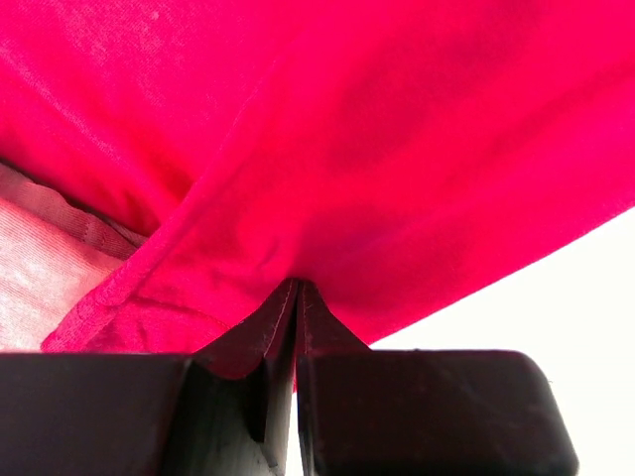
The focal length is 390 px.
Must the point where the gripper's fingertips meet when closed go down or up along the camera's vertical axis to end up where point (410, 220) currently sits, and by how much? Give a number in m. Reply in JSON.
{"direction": "up", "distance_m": 0.025}

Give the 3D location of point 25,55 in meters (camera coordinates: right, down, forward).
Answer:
(-0.083, -0.055, 0.111)

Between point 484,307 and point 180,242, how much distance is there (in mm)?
112

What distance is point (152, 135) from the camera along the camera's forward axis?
121 millimetres

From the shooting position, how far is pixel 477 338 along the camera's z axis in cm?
15.1

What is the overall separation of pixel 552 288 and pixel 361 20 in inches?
4.21

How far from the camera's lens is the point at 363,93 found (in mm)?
108

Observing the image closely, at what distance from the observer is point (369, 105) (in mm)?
110

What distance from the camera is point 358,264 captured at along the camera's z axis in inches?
5.30

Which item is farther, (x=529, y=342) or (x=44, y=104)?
(x=529, y=342)

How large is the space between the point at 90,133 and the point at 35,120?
1.9 centimetres

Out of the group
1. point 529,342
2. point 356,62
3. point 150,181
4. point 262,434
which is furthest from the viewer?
point 529,342

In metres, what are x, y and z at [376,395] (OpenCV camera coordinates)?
(0.005, 0.013, 0.033)

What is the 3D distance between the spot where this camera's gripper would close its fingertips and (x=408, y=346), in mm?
52

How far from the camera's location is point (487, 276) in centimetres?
12.9

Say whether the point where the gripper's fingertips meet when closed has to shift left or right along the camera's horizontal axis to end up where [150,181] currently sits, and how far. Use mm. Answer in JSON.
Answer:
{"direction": "left", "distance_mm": 48}

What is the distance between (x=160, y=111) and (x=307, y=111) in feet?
0.15

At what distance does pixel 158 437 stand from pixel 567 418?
0.19 m

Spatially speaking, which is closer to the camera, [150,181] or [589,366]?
[150,181]

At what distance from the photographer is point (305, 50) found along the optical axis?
104 millimetres

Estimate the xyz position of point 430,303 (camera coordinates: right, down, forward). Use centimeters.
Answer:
(4.2, 2.1, 13.8)

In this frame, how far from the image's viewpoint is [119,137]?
0.12m

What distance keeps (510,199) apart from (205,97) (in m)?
0.10

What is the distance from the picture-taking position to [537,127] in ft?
0.35

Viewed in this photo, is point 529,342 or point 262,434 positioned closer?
point 262,434

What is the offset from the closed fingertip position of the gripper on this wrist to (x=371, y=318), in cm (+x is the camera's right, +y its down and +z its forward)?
(2.7, 1.1, -0.3)

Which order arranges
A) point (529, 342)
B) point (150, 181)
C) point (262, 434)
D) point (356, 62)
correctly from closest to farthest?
point (262, 434) → point (356, 62) → point (150, 181) → point (529, 342)
